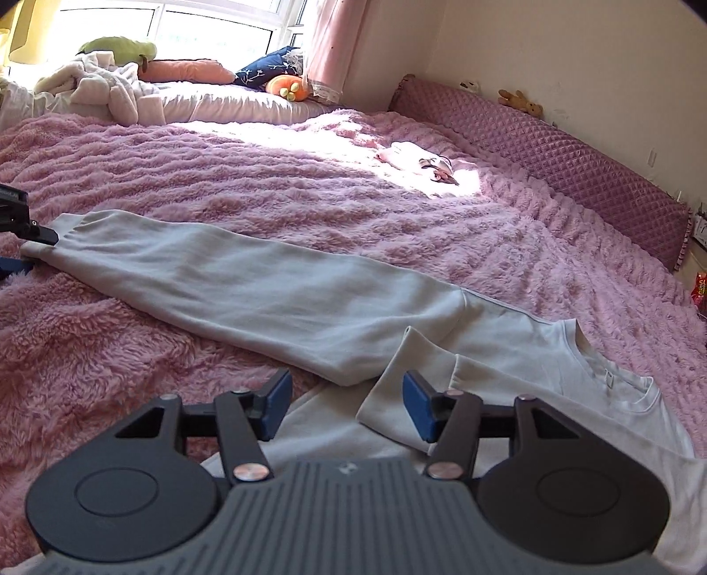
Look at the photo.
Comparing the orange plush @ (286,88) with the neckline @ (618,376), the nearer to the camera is the neckline.
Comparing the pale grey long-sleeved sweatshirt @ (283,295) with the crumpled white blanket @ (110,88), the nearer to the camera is the pale grey long-sleeved sweatshirt.
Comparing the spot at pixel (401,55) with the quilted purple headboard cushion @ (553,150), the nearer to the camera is the quilted purple headboard cushion @ (553,150).
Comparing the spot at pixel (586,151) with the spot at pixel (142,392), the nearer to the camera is the spot at pixel (142,392).
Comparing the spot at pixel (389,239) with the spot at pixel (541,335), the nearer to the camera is the spot at pixel (541,335).
